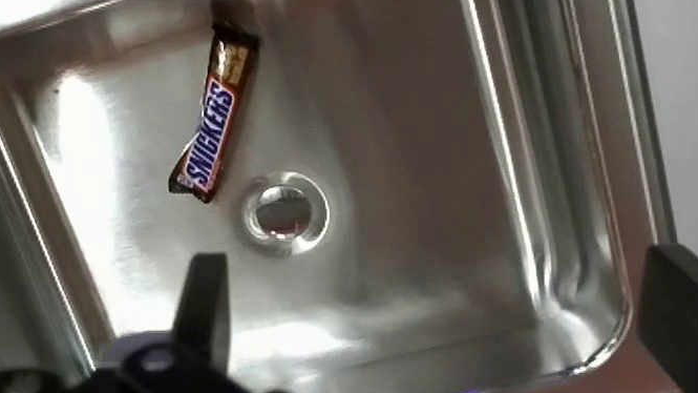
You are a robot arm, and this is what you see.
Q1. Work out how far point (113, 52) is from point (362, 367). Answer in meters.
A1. 0.299 meters.

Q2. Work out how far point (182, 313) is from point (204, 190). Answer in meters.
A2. 0.443 meters.

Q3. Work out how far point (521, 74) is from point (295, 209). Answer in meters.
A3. 0.189 meters.

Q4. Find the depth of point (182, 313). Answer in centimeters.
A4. 13.1 centimeters.

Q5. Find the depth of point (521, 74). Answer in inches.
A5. 20.8 inches.

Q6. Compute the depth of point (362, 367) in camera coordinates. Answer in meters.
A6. 0.590 meters.

